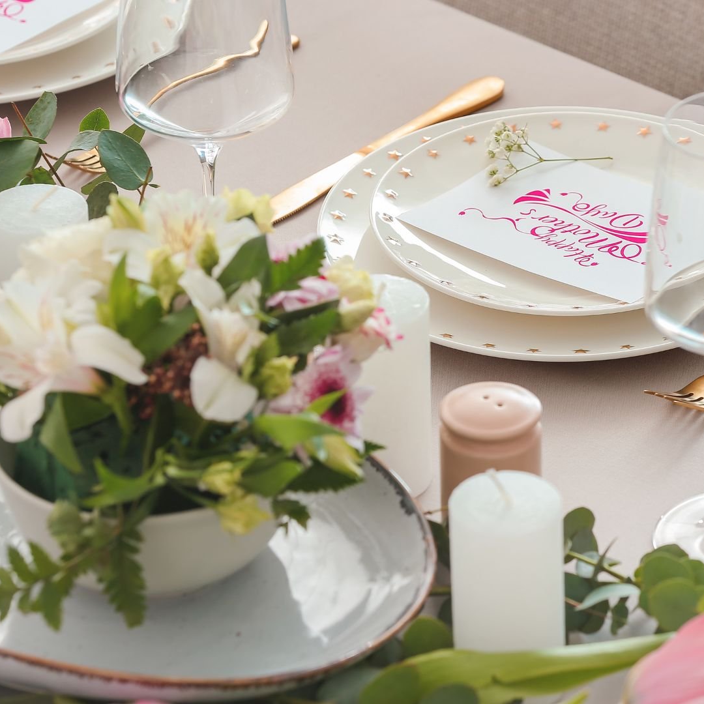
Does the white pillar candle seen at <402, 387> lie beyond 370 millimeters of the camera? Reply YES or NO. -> YES
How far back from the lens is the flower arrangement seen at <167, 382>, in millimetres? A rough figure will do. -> 748 millimeters
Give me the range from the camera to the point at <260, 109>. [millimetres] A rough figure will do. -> 1053 millimeters
